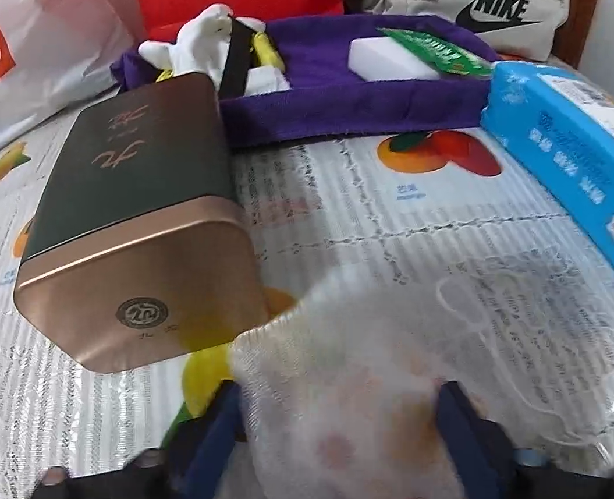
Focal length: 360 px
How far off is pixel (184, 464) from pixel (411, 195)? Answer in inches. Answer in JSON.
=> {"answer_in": 6.5}
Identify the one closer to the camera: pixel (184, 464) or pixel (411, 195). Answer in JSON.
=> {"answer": "pixel (184, 464)"}
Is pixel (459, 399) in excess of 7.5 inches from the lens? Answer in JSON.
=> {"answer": false}
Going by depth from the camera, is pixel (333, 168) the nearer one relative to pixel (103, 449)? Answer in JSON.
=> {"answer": false}
